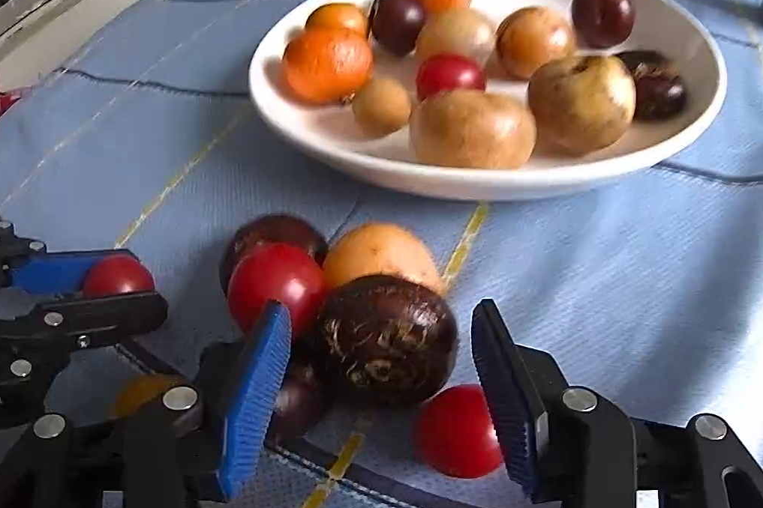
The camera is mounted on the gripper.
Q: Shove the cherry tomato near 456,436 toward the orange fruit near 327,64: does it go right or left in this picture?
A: left
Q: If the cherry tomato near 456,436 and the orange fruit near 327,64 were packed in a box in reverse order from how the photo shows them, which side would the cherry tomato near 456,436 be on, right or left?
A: left
